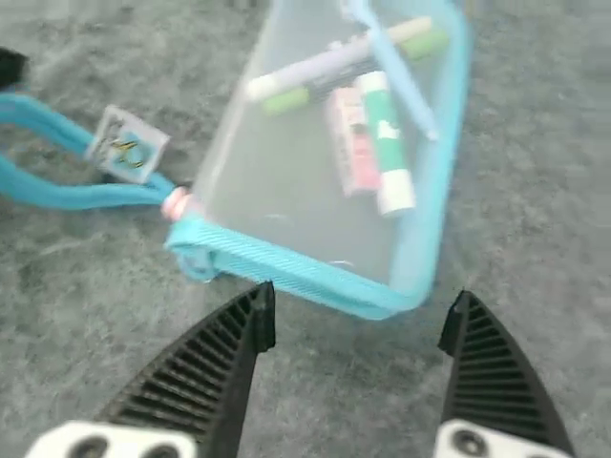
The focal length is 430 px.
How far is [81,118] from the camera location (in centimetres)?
22.0

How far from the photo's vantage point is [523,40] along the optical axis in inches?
12.39

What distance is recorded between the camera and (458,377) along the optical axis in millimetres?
94

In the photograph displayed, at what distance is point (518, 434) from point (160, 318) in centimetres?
16.4

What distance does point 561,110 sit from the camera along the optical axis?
0.993 ft

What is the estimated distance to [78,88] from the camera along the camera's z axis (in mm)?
224

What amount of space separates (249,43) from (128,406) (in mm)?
227

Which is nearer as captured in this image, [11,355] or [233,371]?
[233,371]

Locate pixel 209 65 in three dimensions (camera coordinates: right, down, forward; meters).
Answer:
(-0.060, -0.094, 0.247)

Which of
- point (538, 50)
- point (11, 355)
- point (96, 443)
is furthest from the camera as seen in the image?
point (538, 50)

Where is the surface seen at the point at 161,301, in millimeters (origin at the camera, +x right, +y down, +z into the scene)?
(-72, 34, 203)

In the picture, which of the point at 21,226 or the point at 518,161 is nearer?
the point at 21,226

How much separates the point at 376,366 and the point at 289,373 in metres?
0.044

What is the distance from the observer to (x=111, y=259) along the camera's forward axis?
20.4 cm

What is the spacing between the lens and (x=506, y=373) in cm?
9.3

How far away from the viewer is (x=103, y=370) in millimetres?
189

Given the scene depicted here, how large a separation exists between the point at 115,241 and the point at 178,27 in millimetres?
131
